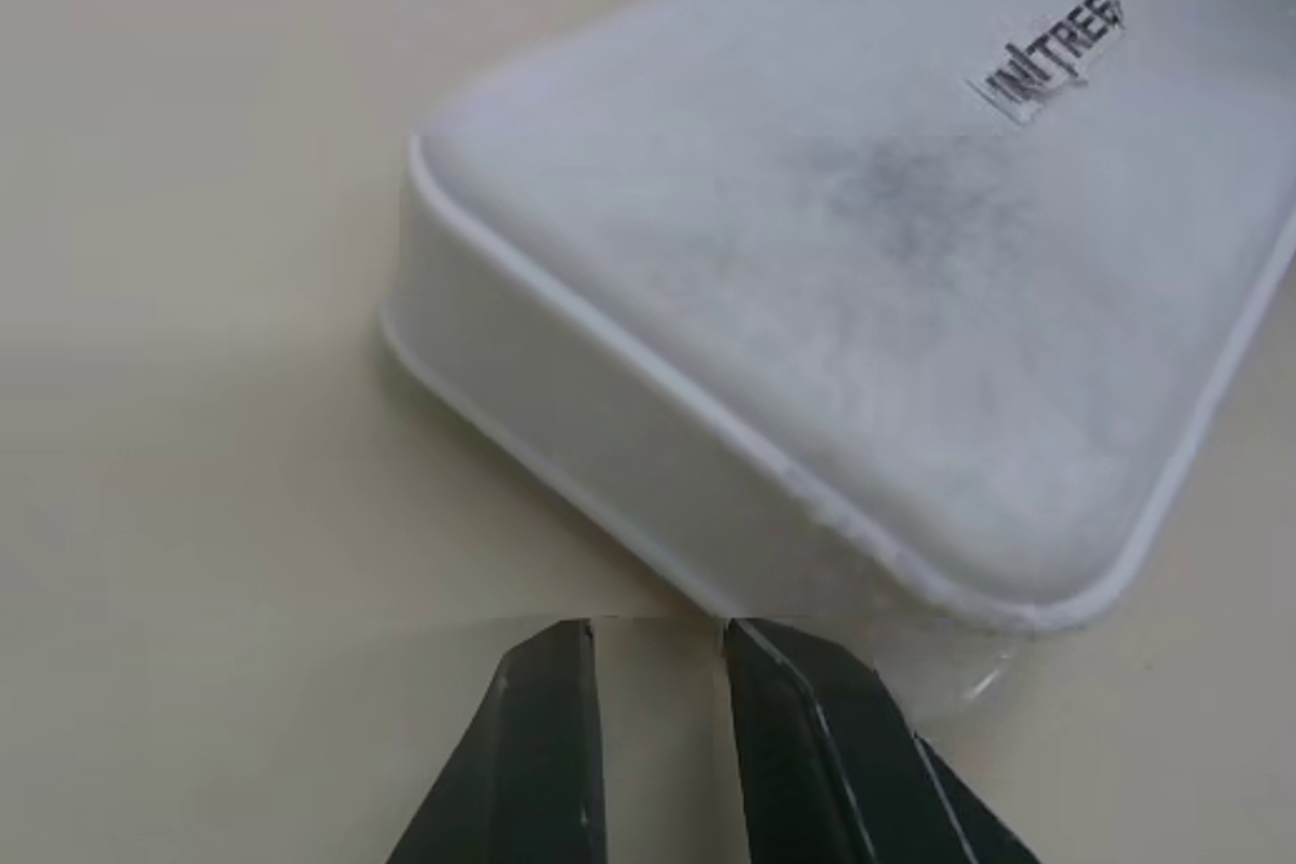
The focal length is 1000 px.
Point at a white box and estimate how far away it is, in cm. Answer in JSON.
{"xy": [872, 332], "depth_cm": 9.4}
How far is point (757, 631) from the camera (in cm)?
9.2
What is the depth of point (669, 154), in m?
0.100
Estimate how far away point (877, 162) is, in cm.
10.8
